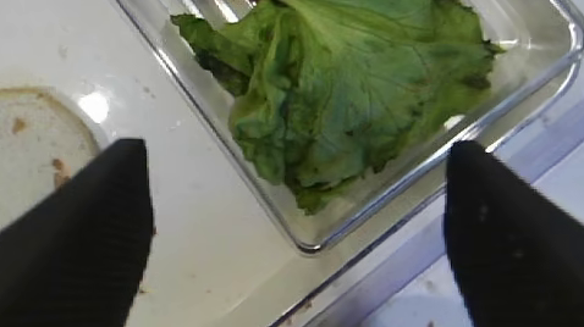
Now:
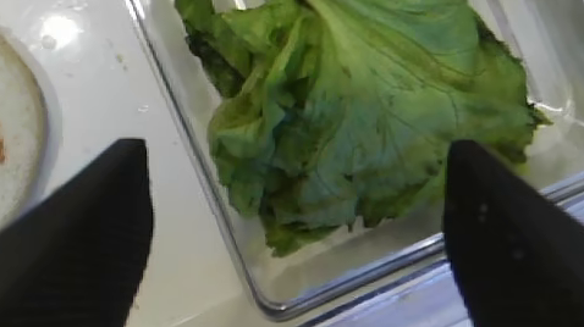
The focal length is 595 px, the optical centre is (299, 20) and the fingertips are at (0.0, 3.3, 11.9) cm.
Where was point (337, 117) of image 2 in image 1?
[327, 86]
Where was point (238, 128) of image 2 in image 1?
[251, 114]
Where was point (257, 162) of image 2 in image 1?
[273, 139]
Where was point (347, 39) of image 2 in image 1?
[321, 23]
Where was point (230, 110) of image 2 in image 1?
[242, 104]
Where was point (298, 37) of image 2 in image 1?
[280, 30]
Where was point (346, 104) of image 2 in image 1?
[332, 75]
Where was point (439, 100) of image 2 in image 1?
[407, 54]
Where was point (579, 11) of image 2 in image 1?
out of view
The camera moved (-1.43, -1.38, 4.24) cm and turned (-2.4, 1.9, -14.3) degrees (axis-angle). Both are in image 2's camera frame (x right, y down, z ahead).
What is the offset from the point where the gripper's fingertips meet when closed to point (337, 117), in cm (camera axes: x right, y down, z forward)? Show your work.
In image 1: (327, 86)
Lens distortion: small
Without the rotation = (327, 86) rotated by (2.4, -1.9, 14.3) degrees = (293, 63)
Parallax in y = 63 - 117 = -54 px
Pixels from centre = 63 - 20 = 43 px
Depth = (focal length × move down - pixels from centre × move ahead) / parallax = (595 × (-1.38) - 43 × 4.24) / (-54) = (-821.1 - 182.32) / (-54) = -1003.42 / (-54) = 18.6 cm
Right of the camera = (x - centre x) × depth / focal length = (337 - 299) × 18.6 / 595 = 1.2 cm
Down from the camera = (y - centre y) × depth / focal length = (117 - 20) × 18.6 / 595 = 3.0 cm
From the fingertips = (right, down, depth) - fingertips = (1.2, 3.0, 18.6) - (0.0, 3.3, 11.9) = (1.2, -0.3, 6.7) cm
Is that point where the fingertips would close? no
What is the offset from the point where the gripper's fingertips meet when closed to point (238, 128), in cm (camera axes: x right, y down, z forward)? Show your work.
In image 1: (251, 114)
Lens distortion: small
Without the rotation = (251, 114) rotated by (2.4, -1.9, 14.3) degrees = (213, 72)
Parallax in y = 72 - 128 = -56 px
Pixels from centre = 72 - 20 = 52 px
Depth = (focal length × move down - pixels from centre × move ahead) / parallax = (595 × (-1.38) - 52 × 4.24) / (-56) = (-821.1 - 220.48) / (-56) = -1041.58 / (-56) = 18.6 cm
Right of the camera = (x - centre x) × depth / focal length = (238 - 299) × 18.6 / 595 = -1.9 cm
Down from the camera = (y - centre y) × depth / focal length = (128 - 20) × 18.6 / 595 = 3.4 cm
From the fingertips = (right, down, depth) - fingertips = (-1.9, 3.4, 18.6) - (0.0, 3.3, 11.9) = (-1.9, 0.1, 6.7) cm
Is that point where the fingertips would close? no
